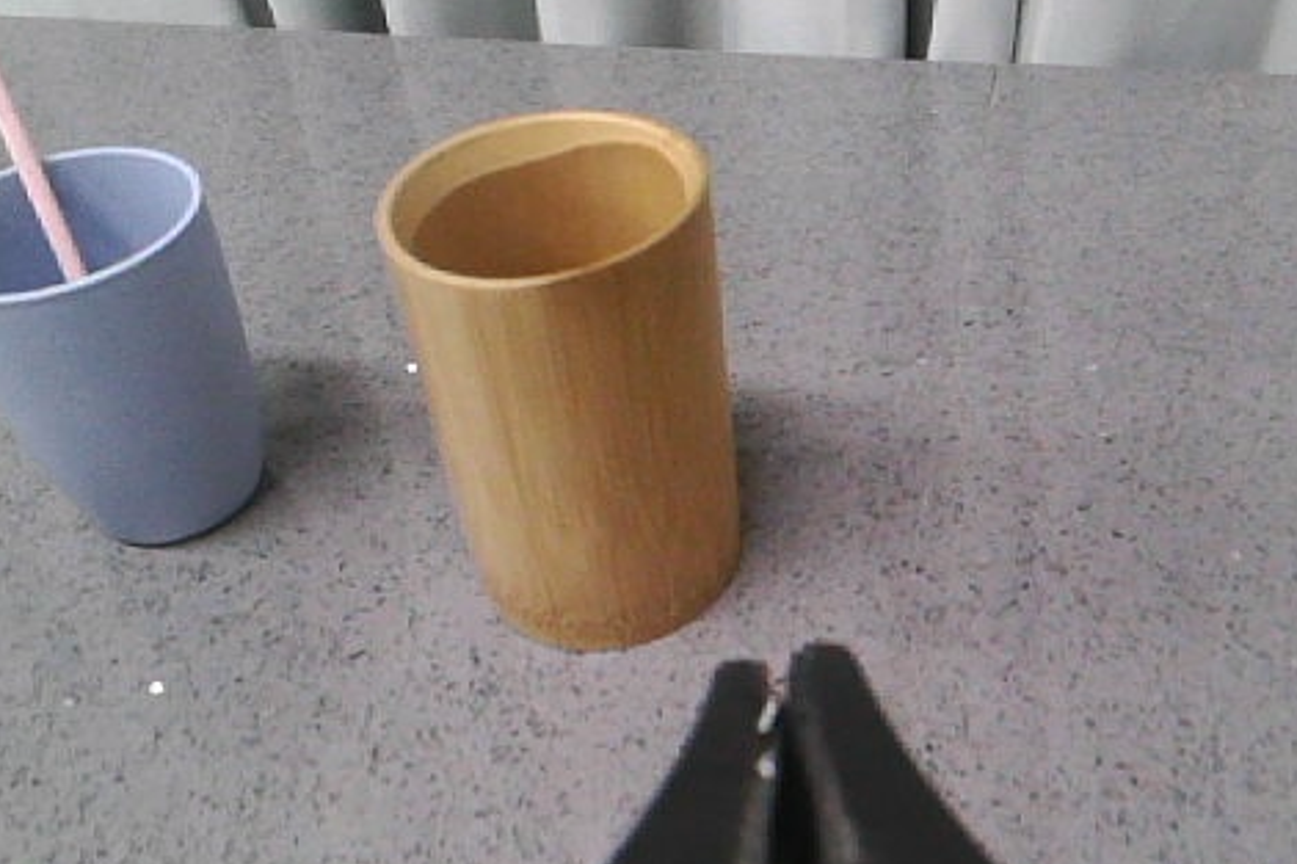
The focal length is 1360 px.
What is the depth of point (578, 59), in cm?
67.5
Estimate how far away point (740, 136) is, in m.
0.607
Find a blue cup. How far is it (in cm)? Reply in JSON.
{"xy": [95, 340], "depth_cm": 35.9}
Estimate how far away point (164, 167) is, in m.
0.398
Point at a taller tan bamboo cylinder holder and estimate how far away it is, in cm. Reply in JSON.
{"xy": [567, 376], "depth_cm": 31.6}
